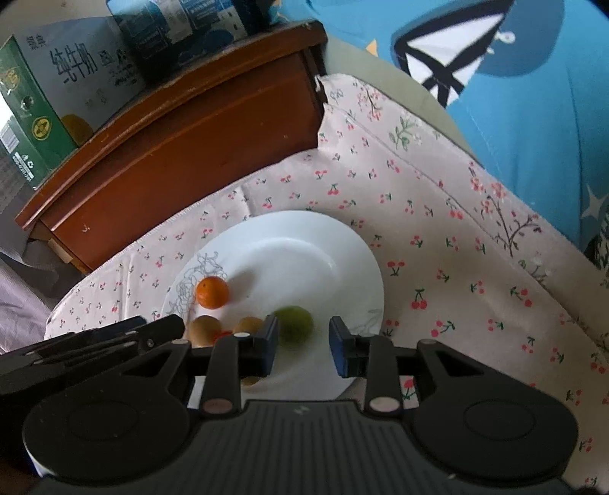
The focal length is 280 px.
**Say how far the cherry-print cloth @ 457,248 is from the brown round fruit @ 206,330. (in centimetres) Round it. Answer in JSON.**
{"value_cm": 21}

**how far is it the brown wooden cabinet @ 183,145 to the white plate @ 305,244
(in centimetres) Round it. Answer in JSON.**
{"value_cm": 20}

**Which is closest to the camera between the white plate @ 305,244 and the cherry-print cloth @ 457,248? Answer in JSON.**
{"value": "cherry-print cloth"}

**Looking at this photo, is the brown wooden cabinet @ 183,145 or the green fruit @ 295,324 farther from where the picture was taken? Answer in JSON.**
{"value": "brown wooden cabinet"}

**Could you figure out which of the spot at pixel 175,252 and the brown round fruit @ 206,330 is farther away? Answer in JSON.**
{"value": "spot at pixel 175,252"}

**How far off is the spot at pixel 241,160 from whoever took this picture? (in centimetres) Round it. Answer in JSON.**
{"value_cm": 35}

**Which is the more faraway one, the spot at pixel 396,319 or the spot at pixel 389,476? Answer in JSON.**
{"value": "spot at pixel 396,319"}

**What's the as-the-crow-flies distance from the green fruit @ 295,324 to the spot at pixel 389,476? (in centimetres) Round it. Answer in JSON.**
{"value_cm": 16}

